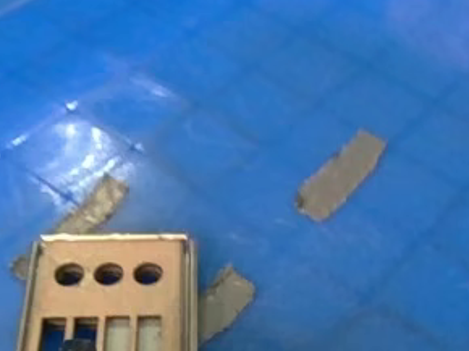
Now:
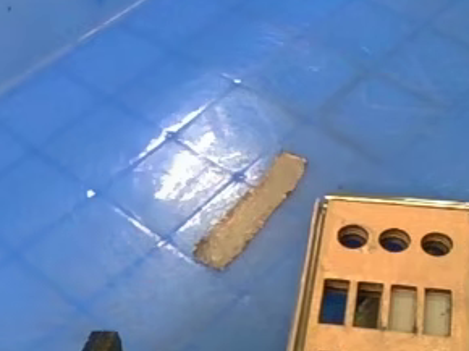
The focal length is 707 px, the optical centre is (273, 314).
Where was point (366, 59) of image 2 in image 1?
[196, 94]
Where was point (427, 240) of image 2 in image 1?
moved
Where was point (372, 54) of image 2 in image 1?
[203, 89]
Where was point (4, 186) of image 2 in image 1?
out of view
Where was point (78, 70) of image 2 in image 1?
out of view
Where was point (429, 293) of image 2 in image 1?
moved
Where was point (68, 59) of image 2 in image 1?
out of view
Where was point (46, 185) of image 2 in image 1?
out of view
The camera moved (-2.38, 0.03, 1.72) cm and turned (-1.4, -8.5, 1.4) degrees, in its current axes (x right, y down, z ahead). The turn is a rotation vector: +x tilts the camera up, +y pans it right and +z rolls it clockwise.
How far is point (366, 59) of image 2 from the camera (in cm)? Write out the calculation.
Same point in image 1: (196, 94)
Lens distortion: small
Corrected for the turn = (196, 94) rotated by (1.4, 8.5, -1.4) degrees = (295, 77)
Shift in x = 295 - 366 = -71 px
Pixels from centre = 295 - 273 = 22 px
Depth = (focal length * move right - pixels from centre * move ahead) / shift = (707 * (-2.38) - 22 * 1.72) / (-71) = (-1682.66 - 37.84) / (-71) = -1720.5 / (-71) = 24.2 cm
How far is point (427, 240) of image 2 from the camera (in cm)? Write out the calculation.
Same point in image 1: it moved, so can't triangulate
Estimated depth ~ 19.1 cm
